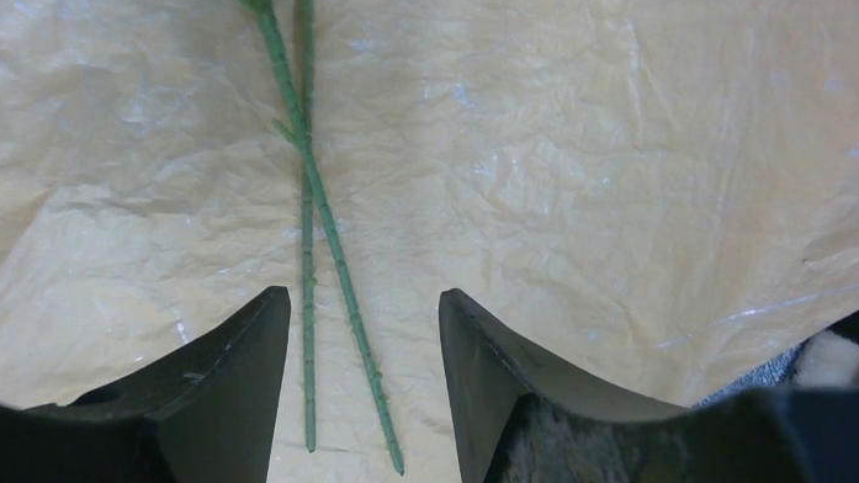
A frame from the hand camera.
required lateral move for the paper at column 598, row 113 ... right
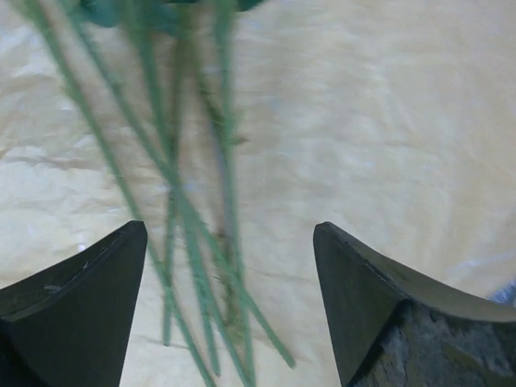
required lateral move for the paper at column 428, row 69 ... right
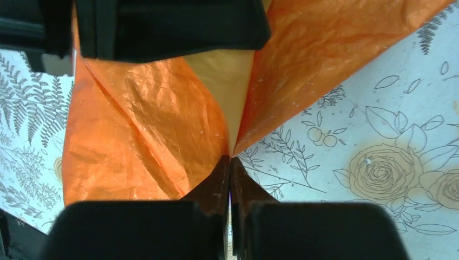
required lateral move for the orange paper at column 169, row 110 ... left
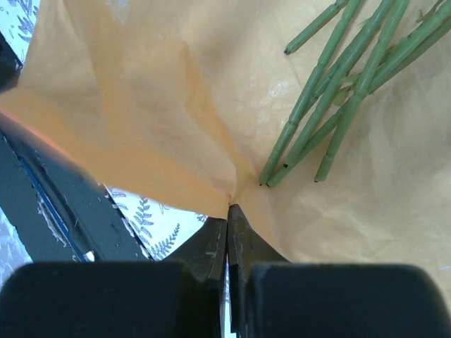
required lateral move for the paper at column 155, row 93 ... left
